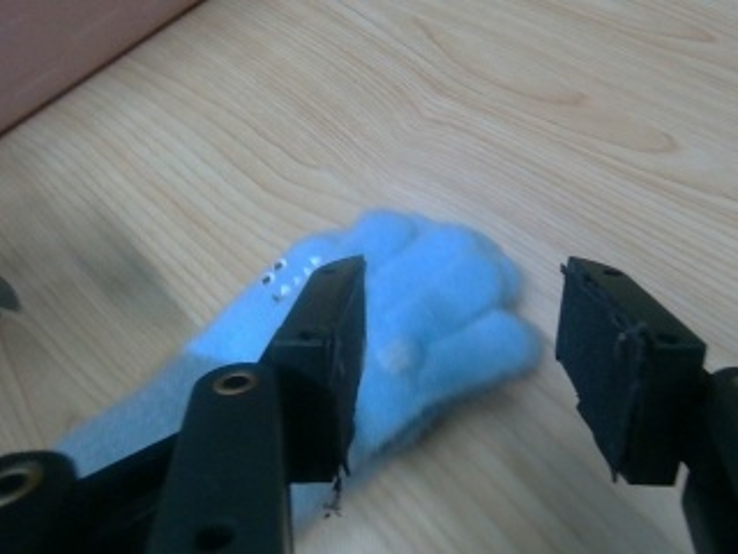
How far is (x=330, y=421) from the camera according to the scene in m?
0.076

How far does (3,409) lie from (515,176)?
207 mm

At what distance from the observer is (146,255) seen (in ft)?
0.696

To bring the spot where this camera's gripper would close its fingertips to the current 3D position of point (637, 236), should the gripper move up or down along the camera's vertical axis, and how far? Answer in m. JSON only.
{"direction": "up", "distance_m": 0.021}

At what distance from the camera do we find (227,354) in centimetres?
16.5

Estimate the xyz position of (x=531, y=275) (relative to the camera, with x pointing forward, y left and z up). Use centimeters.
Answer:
(17.1, -5.7, 0.0)

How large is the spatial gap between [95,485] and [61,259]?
0.614 feet

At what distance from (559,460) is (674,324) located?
8.4cm

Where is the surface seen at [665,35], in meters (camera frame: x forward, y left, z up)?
(0.211, -0.132, 0.108)

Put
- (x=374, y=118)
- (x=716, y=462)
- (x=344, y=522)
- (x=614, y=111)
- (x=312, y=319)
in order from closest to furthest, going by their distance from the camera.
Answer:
(x=716, y=462), (x=312, y=319), (x=344, y=522), (x=614, y=111), (x=374, y=118)

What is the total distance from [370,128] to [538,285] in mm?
103

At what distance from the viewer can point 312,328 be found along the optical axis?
78mm

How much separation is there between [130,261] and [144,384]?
55mm

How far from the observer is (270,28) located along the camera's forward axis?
0.268m

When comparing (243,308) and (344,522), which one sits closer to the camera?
(344,522)

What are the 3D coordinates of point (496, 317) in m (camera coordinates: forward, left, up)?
(0.157, -0.041, -0.013)

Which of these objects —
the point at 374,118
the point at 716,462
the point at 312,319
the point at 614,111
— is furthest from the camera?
the point at 374,118

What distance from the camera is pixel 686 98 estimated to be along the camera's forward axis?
193 mm

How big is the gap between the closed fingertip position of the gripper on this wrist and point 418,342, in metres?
0.045

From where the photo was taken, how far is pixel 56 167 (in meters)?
0.249

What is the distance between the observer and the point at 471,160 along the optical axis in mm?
200

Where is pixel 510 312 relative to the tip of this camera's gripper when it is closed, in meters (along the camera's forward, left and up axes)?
(0.051, -0.028, -0.005)

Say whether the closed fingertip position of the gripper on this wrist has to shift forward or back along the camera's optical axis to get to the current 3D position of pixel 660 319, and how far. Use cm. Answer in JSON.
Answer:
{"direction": "back", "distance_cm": 3.7}

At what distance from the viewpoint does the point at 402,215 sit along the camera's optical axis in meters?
0.187

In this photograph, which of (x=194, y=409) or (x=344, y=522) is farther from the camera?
(x=344, y=522)

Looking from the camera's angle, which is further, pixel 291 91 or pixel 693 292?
pixel 291 91

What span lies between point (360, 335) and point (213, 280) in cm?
11.5
